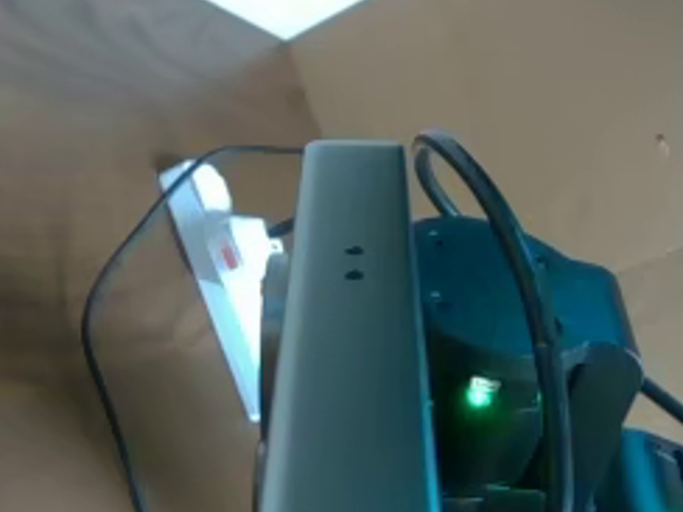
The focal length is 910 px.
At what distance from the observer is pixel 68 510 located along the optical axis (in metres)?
0.474

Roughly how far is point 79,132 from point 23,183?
9.1cm

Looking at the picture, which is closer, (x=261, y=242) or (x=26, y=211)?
(x=26, y=211)

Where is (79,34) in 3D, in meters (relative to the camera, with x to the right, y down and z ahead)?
(-0.194, -0.163, 0.690)

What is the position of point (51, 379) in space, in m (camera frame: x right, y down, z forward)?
(-0.161, 0.069, 0.505)

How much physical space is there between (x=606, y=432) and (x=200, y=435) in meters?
0.435

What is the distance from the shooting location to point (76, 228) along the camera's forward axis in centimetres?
58.7

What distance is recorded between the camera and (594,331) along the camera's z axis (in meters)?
0.223

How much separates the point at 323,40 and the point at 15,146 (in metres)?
0.640

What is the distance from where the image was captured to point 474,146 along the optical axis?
42.02 inches

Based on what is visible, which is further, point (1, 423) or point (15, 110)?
point (15, 110)

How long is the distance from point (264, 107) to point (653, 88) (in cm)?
42.3

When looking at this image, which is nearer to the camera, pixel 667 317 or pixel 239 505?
pixel 239 505

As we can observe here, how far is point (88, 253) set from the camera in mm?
589

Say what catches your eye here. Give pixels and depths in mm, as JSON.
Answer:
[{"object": "socket", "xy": [219, 258], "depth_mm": 688}]

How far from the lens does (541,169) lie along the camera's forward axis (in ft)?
3.407

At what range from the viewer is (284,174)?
978 millimetres

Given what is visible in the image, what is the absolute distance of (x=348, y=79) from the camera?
1.129 m
